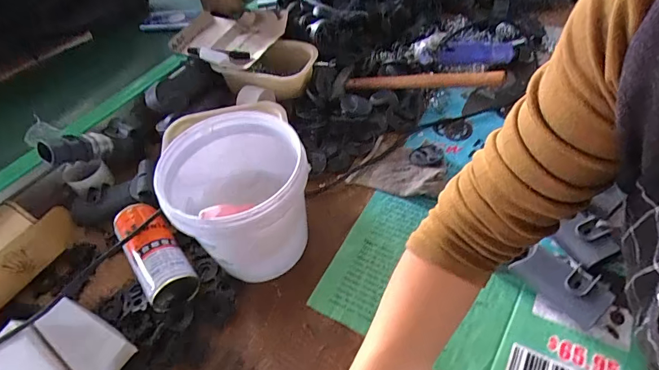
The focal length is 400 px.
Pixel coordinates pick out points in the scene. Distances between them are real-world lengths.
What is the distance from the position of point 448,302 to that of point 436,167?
0.335 metres

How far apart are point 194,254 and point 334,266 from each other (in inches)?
8.23

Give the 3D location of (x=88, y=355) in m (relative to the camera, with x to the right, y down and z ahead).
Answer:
(-0.290, 0.206, 0.482)

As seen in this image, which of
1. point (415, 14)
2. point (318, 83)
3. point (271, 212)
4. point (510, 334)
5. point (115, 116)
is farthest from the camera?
point (415, 14)

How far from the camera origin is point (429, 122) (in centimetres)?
75.4

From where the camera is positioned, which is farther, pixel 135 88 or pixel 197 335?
pixel 135 88

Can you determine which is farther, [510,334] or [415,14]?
[415,14]

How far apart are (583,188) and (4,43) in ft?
3.204

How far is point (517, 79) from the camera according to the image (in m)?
0.814

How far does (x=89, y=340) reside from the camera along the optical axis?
49.2 centimetres

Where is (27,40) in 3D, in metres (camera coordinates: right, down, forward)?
(-0.604, -0.289, 0.801)

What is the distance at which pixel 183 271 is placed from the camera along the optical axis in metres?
0.526

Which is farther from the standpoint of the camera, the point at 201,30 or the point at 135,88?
the point at 201,30

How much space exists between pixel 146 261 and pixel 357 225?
0.974 ft

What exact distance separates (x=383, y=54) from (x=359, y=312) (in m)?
0.566

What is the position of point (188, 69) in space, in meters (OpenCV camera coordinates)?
(-0.272, -0.223, 0.769)

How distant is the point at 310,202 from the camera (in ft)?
2.122

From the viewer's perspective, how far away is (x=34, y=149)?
62.2 cm

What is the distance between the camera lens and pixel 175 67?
75.9 centimetres

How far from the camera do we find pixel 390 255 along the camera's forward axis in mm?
574

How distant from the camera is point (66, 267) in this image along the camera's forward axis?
0.600 m

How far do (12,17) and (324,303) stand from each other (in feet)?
2.582

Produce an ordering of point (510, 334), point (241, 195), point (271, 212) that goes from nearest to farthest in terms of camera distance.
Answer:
point (271, 212) < point (510, 334) < point (241, 195)
